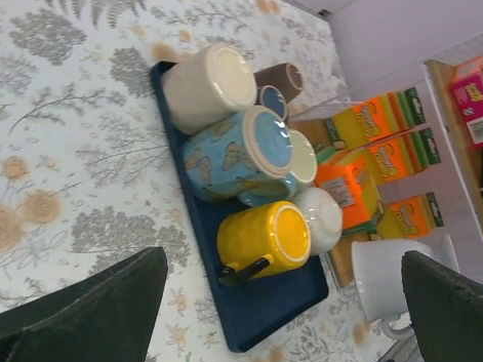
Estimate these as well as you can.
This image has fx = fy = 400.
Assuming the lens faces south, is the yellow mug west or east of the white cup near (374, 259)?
East.
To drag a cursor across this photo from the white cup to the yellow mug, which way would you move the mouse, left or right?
Left.
